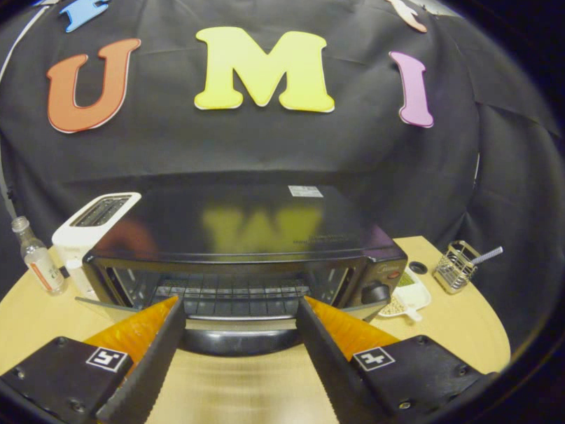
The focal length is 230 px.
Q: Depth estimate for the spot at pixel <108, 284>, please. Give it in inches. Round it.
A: roughly 7 in
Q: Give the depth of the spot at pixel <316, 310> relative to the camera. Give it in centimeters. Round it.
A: roughly 13 cm
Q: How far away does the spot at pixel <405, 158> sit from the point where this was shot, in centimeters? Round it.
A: roughly 61 cm
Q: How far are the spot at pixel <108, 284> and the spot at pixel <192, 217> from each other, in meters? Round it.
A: roughly 0.13 m
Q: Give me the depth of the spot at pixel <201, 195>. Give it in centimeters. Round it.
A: roughly 30 cm
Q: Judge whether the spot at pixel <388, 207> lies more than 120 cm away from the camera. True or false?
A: false
